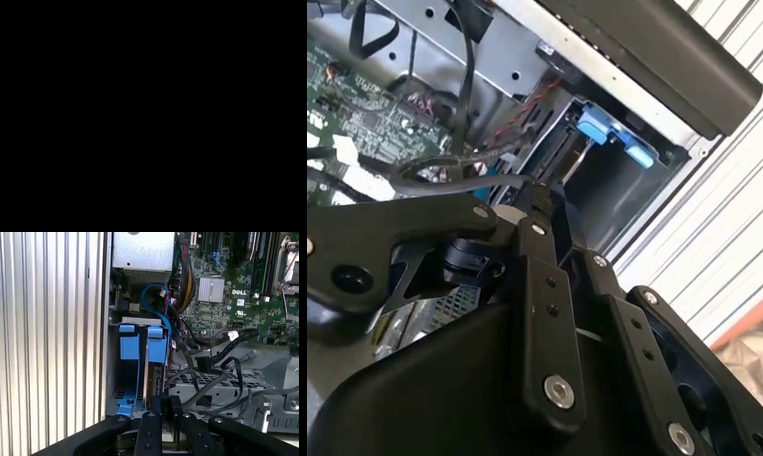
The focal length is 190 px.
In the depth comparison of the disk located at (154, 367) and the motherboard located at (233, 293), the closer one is the disk.
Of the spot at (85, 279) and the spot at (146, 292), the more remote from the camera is the spot at (85, 279).
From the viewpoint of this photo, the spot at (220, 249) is 32 cm away.
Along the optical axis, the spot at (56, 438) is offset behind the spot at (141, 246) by 21 cm.
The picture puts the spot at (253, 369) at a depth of 37 cm.
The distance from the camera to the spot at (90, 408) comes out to 39 cm.
